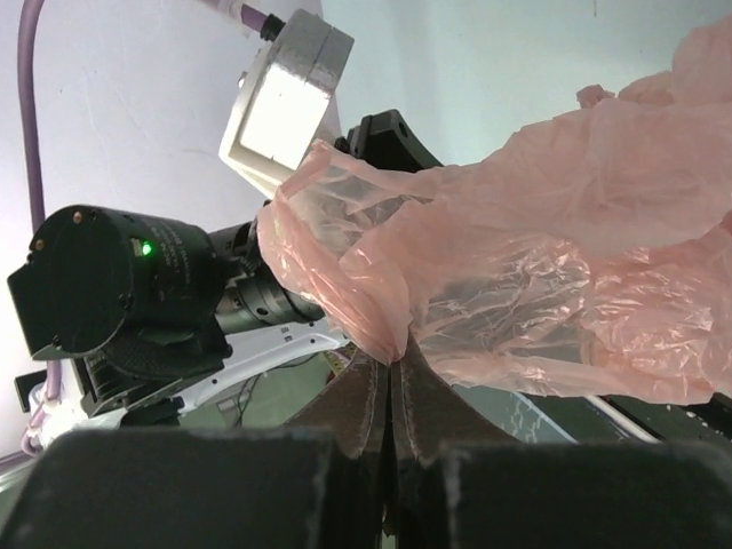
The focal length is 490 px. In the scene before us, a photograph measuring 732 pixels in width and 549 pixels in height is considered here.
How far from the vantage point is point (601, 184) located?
0.154 meters

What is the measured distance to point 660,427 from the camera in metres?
0.382

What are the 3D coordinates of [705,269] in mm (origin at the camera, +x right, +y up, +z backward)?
(109, 2, -151)

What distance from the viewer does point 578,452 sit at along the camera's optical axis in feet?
0.103

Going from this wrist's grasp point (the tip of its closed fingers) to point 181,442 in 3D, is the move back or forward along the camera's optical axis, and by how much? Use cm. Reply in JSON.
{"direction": "back", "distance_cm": 11.6}

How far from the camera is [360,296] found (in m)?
0.127

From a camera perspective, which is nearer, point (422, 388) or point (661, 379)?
point (422, 388)

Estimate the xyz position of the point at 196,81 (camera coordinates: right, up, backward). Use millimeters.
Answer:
(-238, 271, -707)

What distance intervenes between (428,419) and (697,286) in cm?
12.2

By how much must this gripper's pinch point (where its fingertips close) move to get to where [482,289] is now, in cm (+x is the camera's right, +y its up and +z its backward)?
(2.8, 1.2, -0.1)

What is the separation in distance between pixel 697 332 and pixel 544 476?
0.504 feet

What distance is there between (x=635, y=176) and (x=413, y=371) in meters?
0.107

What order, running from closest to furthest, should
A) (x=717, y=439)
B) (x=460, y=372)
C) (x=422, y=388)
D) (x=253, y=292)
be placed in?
(x=422, y=388) < (x=460, y=372) < (x=253, y=292) < (x=717, y=439)

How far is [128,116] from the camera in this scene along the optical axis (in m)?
0.688

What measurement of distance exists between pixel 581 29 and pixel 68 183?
2.162 feet

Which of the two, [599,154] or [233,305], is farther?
[233,305]

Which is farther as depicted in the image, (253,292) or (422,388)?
(253,292)

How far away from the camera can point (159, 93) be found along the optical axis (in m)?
0.693

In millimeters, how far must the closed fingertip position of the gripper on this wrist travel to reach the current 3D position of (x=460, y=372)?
25

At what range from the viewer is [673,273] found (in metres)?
0.151

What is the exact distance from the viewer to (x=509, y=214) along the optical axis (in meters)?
0.151

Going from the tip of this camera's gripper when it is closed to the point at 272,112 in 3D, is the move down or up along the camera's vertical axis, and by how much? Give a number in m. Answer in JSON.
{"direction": "up", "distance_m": 0.075}

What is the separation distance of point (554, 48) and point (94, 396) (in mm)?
384

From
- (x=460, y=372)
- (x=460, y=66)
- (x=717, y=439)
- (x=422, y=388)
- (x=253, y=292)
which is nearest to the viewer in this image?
(x=422, y=388)

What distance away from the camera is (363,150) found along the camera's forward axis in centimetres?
22.7

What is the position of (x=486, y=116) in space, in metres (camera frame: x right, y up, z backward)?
(0.113, 0.148, -0.454)

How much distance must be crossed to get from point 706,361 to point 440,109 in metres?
0.419
